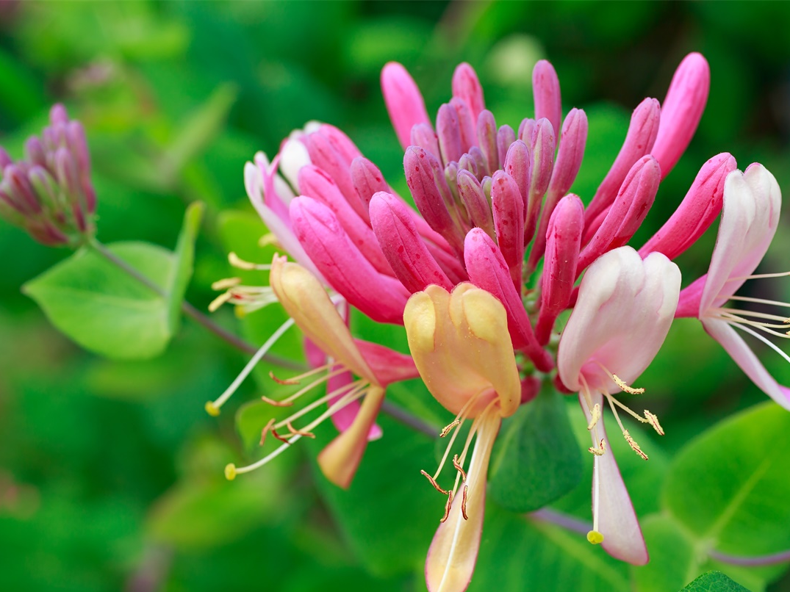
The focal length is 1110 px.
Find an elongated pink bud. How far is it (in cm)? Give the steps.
Position in the image: (564, 171)
Edge pixels: (530, 272), (581, 112)
Size in the image = √((581 − 530)² + (272 − 112)²) = 168 px
Real size ≈ 1.7 cm
Depth = focal length × real size ÷ size in the image = 1110 × 1.7 ÷ 168 = 11.2 cm
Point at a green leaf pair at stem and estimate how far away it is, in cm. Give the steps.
Position in the image: (120, 295)
Edge pixels: (50, 319), (191, 266)
Size in the image = √((191 − 50)² + (319 − 266)²) = 151 px
Real size ≈ 1.9 cm
Depth = focal length × real size ÷ size in the image = 1110 × 1.9 ÷ 151 = 14.0 cm
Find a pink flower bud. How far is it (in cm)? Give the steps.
Position in the image: (559, 264)
Edge pixels: (544, 344), (572, 194)
Size in the image = √((572 − 544)² + (344 − 194)²) = 153 px
Real size ≈ 1.5 cm
Depth = focal length × real size ÷ size in the image = 1110 × 1.5 ÷ 153 = 10.9 cm
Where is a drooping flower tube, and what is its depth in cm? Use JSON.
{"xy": [467, 393], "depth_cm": 10.8}
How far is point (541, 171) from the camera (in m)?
0.11
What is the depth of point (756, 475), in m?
0.13
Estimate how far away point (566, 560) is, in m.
0.14
